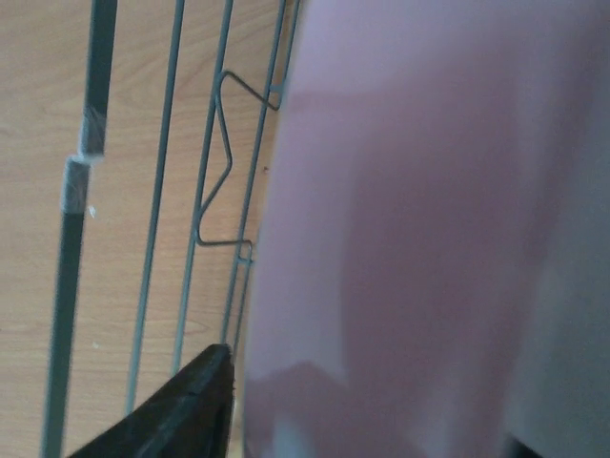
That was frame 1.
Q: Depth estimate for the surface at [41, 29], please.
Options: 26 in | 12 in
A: 12 in
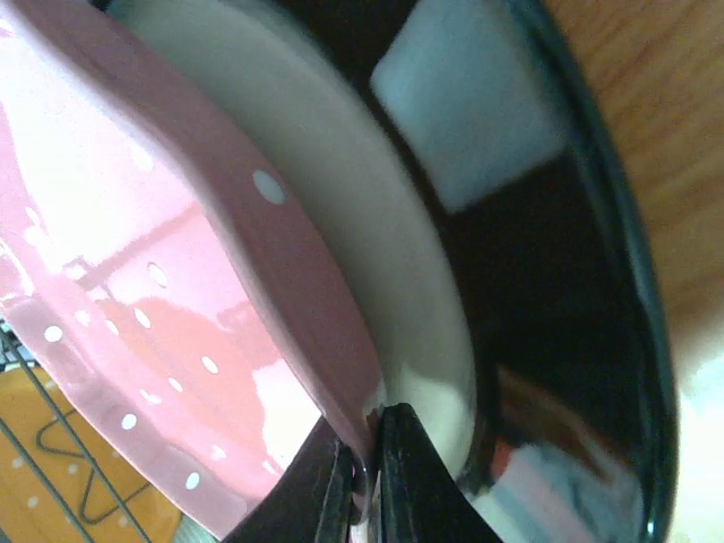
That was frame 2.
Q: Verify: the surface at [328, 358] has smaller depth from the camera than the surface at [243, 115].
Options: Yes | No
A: Yes
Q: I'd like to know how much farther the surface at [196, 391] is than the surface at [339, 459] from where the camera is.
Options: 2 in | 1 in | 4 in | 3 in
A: 4 in
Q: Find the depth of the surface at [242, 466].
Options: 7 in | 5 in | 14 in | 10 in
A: 7 in
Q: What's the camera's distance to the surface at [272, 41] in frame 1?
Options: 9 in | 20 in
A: 9 in
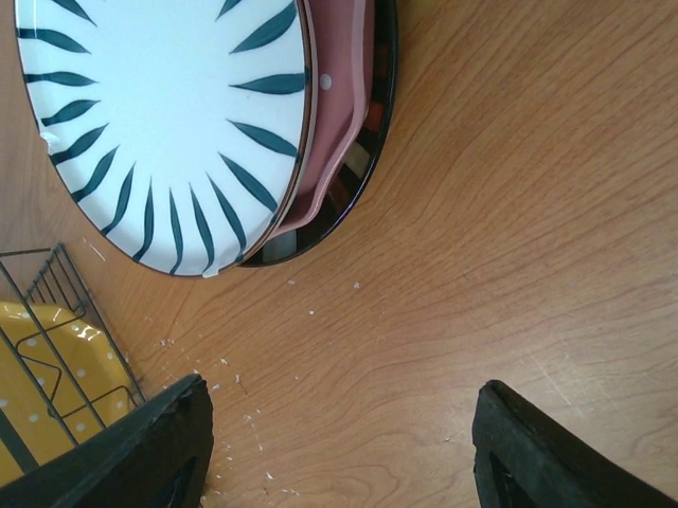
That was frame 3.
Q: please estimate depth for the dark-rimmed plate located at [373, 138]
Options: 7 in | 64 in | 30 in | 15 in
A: 7 in
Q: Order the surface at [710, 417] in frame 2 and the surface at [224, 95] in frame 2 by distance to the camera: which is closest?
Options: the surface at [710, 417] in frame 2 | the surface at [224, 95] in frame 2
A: the surface at [710, 417] in frame 2
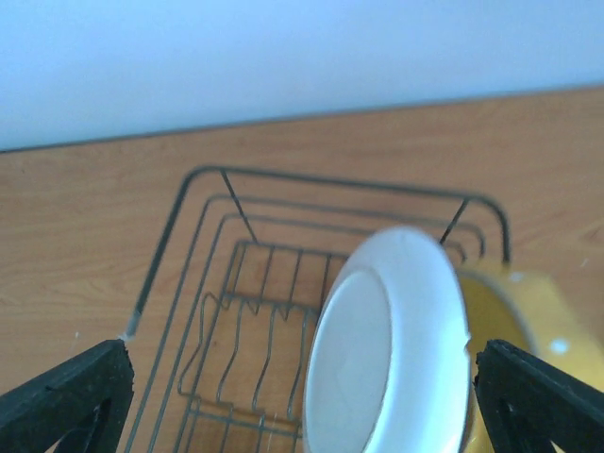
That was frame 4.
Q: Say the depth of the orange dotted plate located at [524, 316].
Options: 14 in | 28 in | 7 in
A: 7 in
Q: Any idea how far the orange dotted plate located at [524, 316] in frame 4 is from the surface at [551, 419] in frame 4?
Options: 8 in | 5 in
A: 5 in
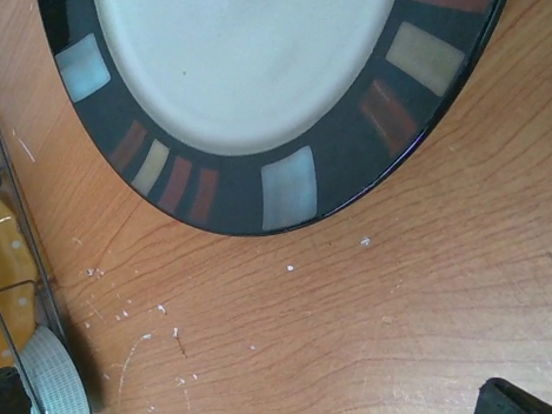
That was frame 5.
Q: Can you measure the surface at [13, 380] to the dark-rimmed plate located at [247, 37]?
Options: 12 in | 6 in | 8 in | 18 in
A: 6 in
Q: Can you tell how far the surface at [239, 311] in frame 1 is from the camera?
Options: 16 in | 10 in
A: 10 in
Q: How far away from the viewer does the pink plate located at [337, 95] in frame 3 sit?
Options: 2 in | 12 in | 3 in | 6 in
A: 6 in
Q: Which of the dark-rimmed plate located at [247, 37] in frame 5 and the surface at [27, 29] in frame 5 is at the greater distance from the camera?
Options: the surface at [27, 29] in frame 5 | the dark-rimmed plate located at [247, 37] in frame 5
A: the surface at [27, 29] in frame 5
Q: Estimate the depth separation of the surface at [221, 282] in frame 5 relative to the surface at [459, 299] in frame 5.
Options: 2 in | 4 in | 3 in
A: 3 in
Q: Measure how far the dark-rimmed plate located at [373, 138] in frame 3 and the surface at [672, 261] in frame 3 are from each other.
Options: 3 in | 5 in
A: 5 in
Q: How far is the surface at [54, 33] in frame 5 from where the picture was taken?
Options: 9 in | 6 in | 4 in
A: 9 in
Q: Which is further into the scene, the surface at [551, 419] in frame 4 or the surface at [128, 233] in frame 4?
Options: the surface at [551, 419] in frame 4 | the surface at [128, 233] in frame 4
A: the surface at [128, 233] in frame 4
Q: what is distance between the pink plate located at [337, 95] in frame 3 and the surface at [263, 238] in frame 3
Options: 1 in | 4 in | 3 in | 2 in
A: 3 in
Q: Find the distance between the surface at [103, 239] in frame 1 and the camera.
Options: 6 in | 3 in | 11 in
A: 11 in
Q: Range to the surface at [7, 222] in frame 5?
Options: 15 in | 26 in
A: 15 in
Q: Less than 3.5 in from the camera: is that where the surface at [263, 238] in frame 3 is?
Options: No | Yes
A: No
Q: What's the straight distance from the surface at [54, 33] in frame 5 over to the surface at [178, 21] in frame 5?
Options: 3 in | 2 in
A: 3 in
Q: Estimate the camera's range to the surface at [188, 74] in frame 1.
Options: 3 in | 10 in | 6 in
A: 10 in
